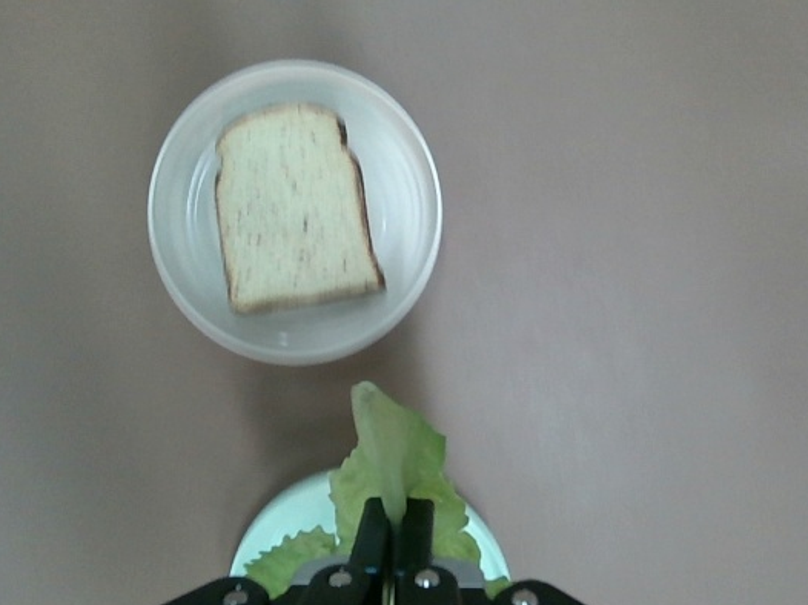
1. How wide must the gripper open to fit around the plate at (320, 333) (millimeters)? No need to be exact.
Close to 199 mm.
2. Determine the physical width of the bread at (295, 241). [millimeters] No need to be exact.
The bread at (295, 241): about 101 mm.
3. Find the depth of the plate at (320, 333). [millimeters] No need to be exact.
411 mm, roughly.
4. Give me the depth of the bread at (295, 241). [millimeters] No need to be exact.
Roughly 406 mm.
